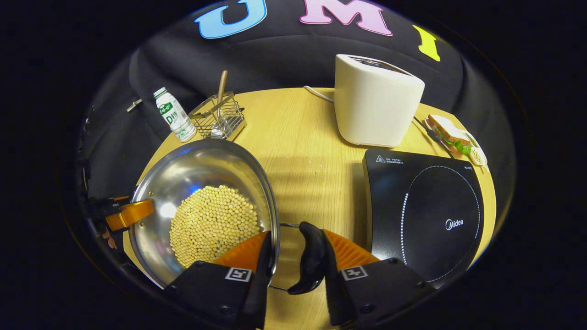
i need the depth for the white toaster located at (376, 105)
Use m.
0.172 m or so.

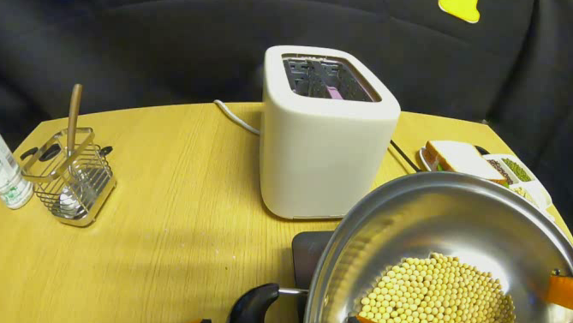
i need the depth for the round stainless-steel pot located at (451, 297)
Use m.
0.176 m or so.

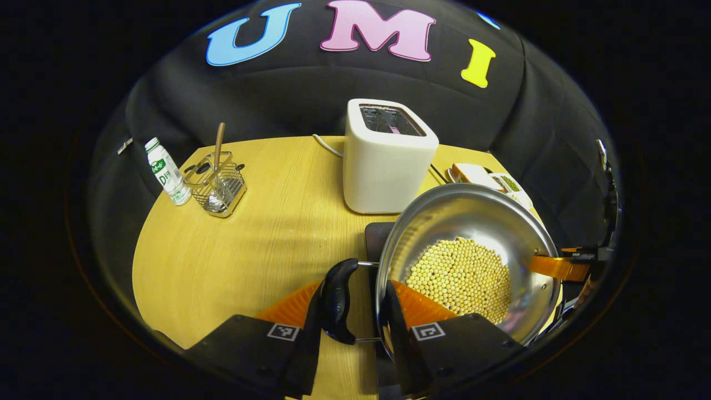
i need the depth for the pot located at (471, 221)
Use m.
0.222 m or so.

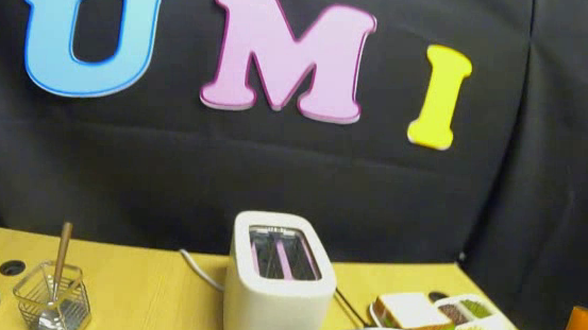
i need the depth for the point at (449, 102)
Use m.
0.825 m or so.

